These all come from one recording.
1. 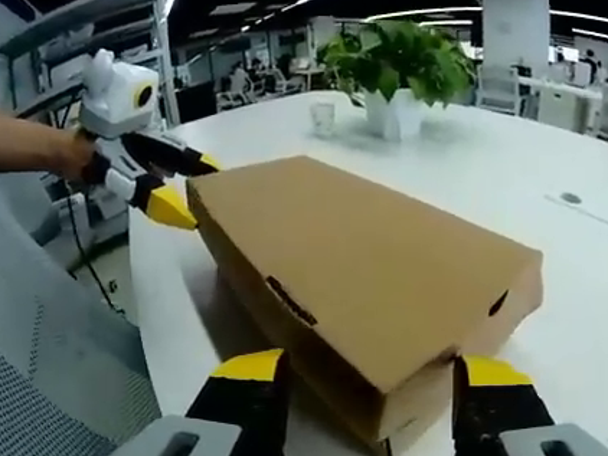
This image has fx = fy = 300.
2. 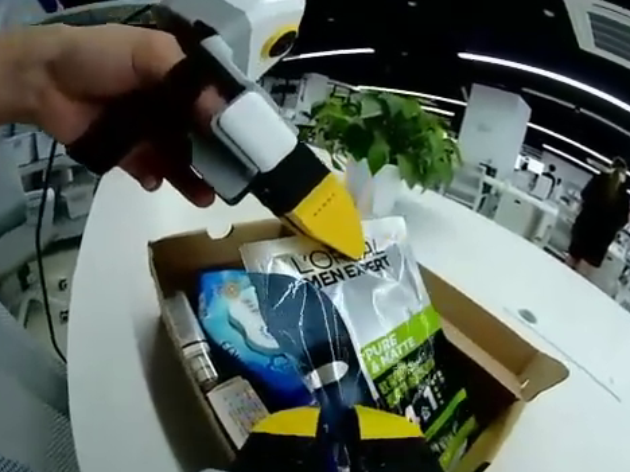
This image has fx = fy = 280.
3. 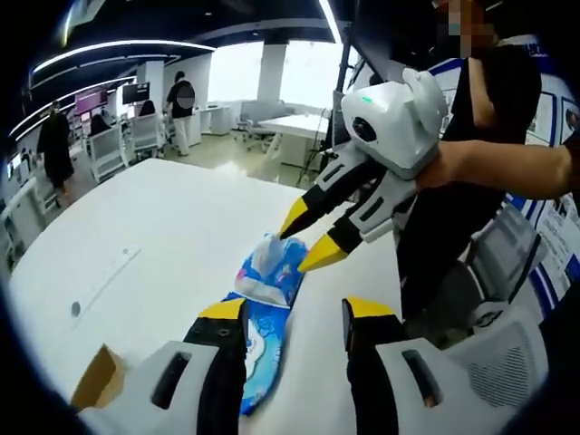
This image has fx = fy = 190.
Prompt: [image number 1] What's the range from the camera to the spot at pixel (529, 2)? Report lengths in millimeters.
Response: 2932 mm

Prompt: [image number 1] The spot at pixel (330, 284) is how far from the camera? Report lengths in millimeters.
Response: 132 mm

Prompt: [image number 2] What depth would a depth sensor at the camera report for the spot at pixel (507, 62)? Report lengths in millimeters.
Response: 2767 mm

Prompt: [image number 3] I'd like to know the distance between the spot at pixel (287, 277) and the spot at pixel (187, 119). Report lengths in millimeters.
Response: 3736 mm

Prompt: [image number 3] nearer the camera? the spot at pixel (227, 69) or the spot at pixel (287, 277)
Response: the spot at pixel (287, 277)

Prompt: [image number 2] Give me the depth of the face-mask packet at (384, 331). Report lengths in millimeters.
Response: 135 mm

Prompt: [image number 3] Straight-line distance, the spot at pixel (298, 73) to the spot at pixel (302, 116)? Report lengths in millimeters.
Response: 1887 mm

